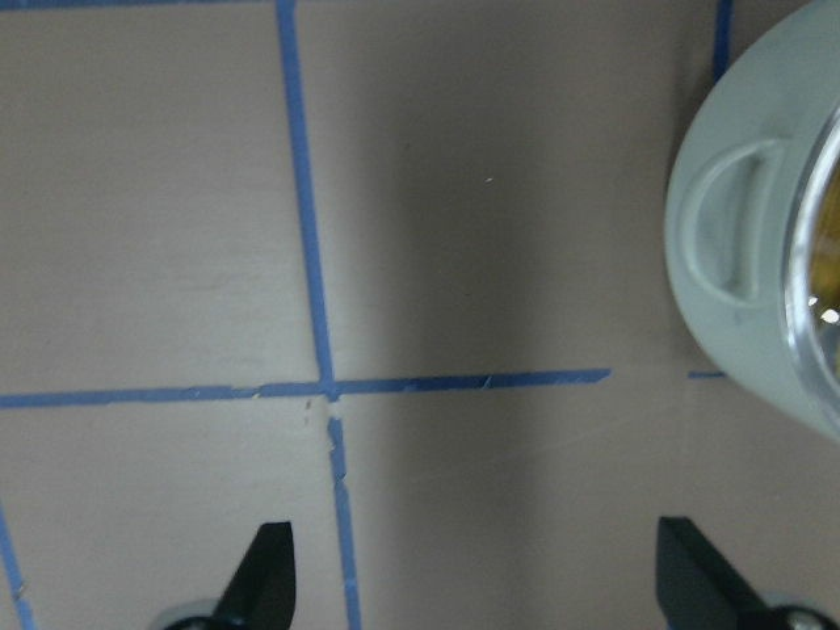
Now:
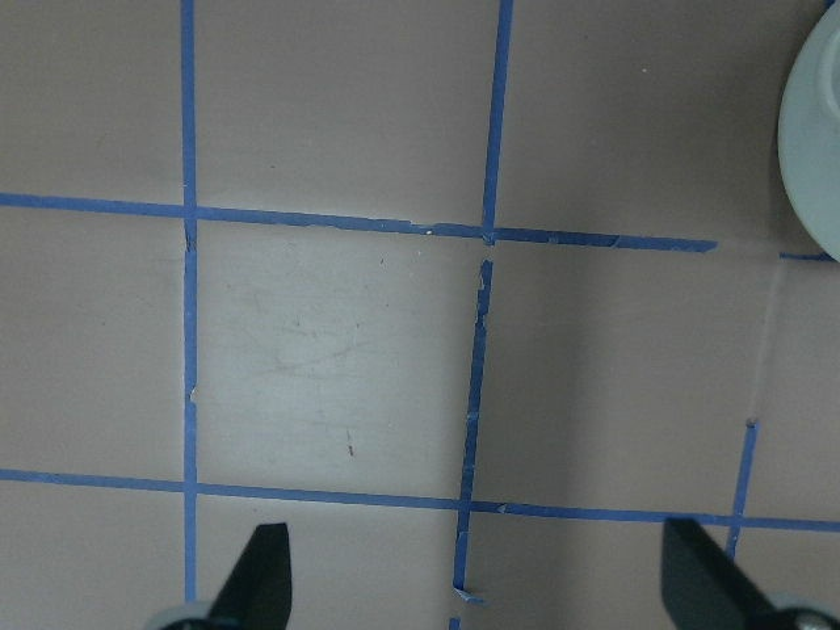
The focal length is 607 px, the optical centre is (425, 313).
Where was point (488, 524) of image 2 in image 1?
out of view
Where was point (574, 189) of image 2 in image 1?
[427, 327]
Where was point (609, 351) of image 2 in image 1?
[497, 502]
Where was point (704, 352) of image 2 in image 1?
[609, 491]
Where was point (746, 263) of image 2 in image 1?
[648, 388]
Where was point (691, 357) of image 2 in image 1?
[594, 498]
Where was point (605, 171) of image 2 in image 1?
[463, 302]
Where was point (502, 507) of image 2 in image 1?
out of view
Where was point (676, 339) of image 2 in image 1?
[574, 481]
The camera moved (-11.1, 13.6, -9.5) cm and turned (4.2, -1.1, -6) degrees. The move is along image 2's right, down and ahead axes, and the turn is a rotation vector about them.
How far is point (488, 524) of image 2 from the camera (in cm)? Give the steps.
Same point in image 1: out of view, so can't triangulate
Depth ≈ 54.1 cm
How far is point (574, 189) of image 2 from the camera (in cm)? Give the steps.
Same point in image 1: (427, 327)
Lens distortion: small
With the camera's turn undone = (427, 327) rotated by (-4.2, 1.1, 6) degrees = (435, 372)
Parallax in y = 372 - 189 = 183 px
Pixels from centre = 372 - 313 = 59 px
Depth = (focal length * move down - pixels from centre * move ahead) / parallax = (607 * 13.6 - 59 * (-9.5)) / 183 = (8255.2 - (-560.5)) / 183 = 8815.7 / 183 = 48.2 cm
